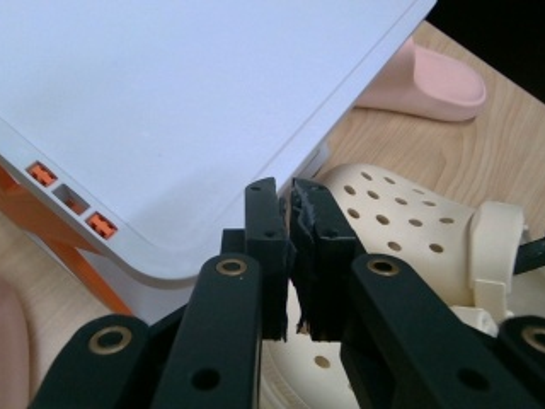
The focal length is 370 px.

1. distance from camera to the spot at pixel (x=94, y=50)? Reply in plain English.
From where the picture was taken, the spot at pixel (x=94, y=50) is about 14.7 cm away.
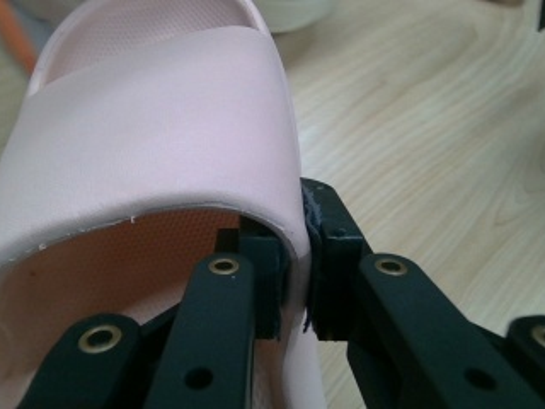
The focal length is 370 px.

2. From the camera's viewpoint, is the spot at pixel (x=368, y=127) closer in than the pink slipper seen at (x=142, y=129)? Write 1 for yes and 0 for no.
0
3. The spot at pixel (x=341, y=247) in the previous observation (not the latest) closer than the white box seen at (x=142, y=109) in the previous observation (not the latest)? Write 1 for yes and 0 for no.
1
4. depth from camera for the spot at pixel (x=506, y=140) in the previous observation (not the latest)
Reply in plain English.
The distance between the lens and the spot at pixel (x=506, y=140) in the previous observation (not the latest) is 45.9 cm.
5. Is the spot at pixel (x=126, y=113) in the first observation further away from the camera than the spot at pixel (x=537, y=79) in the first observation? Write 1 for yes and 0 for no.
0
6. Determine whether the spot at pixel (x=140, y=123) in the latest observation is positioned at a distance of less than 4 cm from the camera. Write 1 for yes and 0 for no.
0
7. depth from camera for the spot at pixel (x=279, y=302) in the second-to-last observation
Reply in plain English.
By my estimate, the spot at pixel (x=279, y=302) in the second-to-last observation is 8.0 cm from the camera.
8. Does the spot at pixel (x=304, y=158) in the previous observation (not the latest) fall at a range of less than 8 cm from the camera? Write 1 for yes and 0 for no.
0
